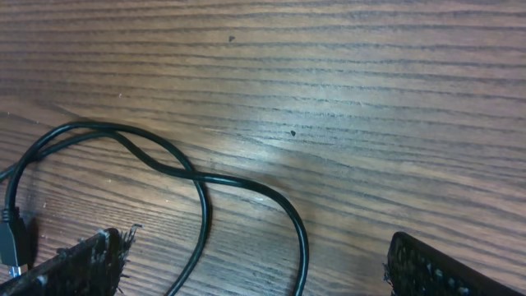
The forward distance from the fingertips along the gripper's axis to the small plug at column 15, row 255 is 4.7 centimeters.
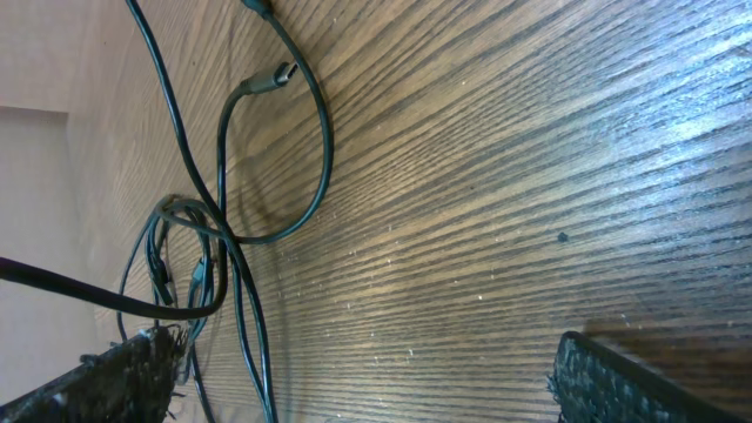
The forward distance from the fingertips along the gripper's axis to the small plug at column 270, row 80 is 14.8 centimeters.
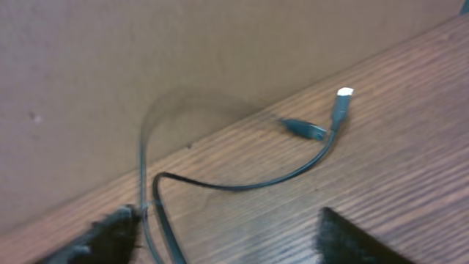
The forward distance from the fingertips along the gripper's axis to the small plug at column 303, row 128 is 15.4 centimeters.
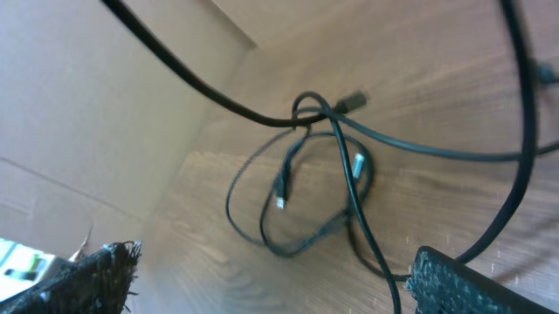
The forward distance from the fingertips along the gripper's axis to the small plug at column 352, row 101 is 29.8 centimeters.
